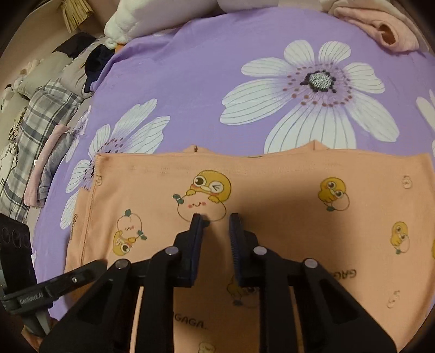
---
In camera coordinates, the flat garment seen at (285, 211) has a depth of 103 mm.
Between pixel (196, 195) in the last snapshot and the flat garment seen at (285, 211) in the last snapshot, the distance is 67 mm.
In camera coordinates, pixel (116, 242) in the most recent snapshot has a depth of 130 mm.
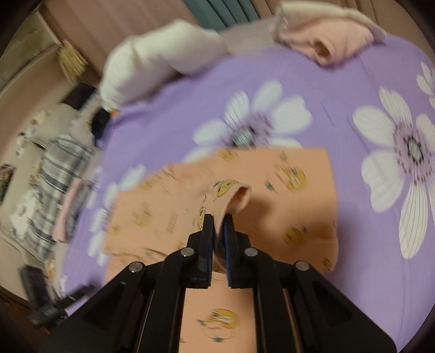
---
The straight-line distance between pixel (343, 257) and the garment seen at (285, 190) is 102 mm.
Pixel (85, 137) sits 688 mm from the camera.
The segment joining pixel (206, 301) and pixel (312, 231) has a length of 137 mm.
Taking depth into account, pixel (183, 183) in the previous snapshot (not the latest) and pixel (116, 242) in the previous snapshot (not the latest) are 89 mm apart.
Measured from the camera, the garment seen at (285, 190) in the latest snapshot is 179 mm away.
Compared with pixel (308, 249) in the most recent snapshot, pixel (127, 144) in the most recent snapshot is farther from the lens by 330 mm.
